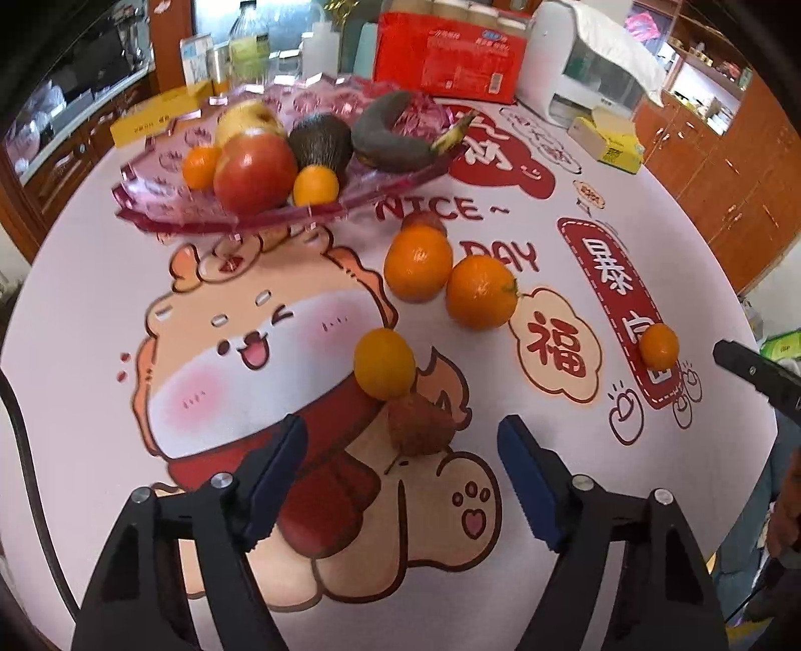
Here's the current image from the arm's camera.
how far is the avocado from the camera along each axis (x right, y down, z forward)? give three numbers in m. (-0.059, -0.149, 0.194)
Suppose the camera sits at the origin with axes x right, y down, z forward. Where, in m, is the brown-red lychee? (0.009, 0.038, 0.133)
Can you work out the 3D position of the apple relative to the camera? Please use x right, y down, z forward and give the numbers in m. (-0.092, -0.108, 0.162)
